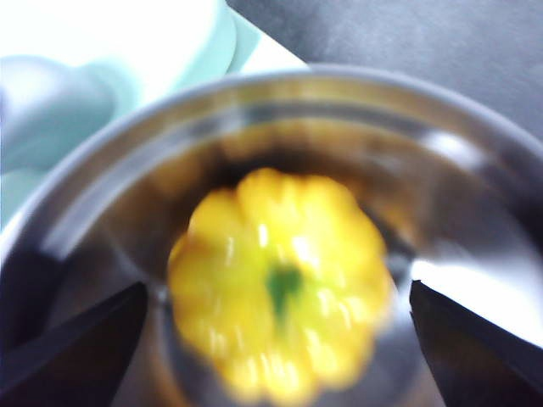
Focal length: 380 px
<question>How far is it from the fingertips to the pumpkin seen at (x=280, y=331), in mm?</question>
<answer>12 millimeters</answer>
